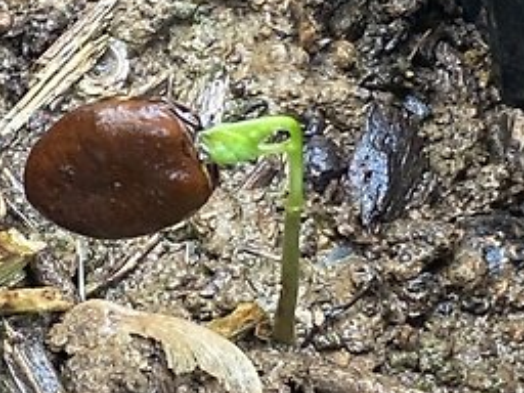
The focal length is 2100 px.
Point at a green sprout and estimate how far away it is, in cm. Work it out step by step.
Position in the image: (252, 150)
Opposite edges: (252, 119), (293, 340)
Span in pixels = √((293 - 252)² + (340 - 119)²) = 225 px
Actual span ≈ 2.5 cm
Distance = focal length × actual span / span in pixels = 2100 × 2.5 / 225 = 23.3 cm
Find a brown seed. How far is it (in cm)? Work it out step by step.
Position in the image: (119, 168)
Opposite edges: (25, 179), (213, 166)
Span in pixels = √((213 - 25)² + (179 - 166)²) = 188 px
Actual span ≈ 2.1 cm
Distance = focal length × actual span / span in pixels = 2100 × 2.1 / 188 = 23.5 cm
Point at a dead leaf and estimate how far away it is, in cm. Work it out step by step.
Position in the image: (185, 346)
Opposite edges: (84, 301), (263, 385)
Span in pixels = √((263 - 84)² + (385 - 301)²) = 198 px
Actual span ≈ 2.3 cm
Distance = focal length × actual span / span in pixels = 2100 × 2.3 / 198 = 24.4 cm
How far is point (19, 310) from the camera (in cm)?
25.5
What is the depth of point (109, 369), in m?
0.247
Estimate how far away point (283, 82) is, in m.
0.276
